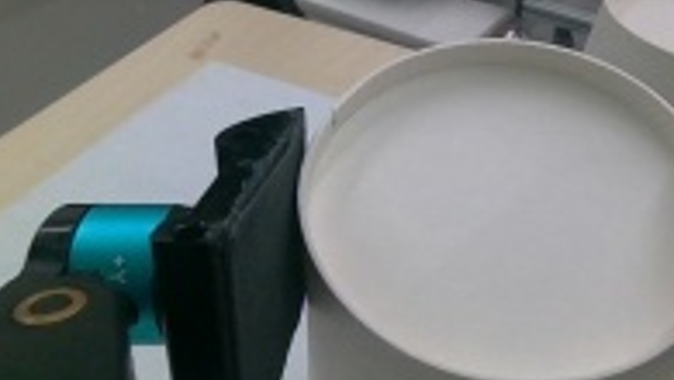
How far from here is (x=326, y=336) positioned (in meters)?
0.087

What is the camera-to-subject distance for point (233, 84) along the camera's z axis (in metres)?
0.522

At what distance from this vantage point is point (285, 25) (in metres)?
0.607

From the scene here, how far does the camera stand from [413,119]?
9.5cm

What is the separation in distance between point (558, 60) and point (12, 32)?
1904 millimetres

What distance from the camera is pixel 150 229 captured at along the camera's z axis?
8.5 cm

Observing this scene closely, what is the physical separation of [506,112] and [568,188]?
14mm

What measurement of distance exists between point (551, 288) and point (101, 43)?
5.952 ft

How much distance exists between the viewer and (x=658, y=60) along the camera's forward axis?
0.566ft

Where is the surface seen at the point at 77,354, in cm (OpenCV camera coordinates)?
(-2.1, 1.4, 6.7)

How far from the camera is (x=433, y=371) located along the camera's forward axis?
0.240 ft

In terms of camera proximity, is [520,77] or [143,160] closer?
[520,77]

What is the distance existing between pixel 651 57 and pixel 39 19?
188.4cm

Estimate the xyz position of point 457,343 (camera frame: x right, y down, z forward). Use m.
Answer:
(0.013, 0.016, 0.077)

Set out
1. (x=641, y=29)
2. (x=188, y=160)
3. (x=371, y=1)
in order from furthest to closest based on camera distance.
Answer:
(x=371, y=1), (x=188, y=160), (x=641, y=29)

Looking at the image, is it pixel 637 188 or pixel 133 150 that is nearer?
pixel 637 188

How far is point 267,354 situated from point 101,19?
6.238 feet

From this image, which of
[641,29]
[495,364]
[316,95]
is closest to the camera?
[495,364]

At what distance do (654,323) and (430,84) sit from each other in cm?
4.1

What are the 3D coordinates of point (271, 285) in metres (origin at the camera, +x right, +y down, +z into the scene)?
(-0.007, 0.011, 0.086)

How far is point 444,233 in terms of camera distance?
0.280 feet

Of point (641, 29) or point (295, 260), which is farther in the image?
point (641, 29)

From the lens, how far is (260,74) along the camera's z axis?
54.8 centimetres
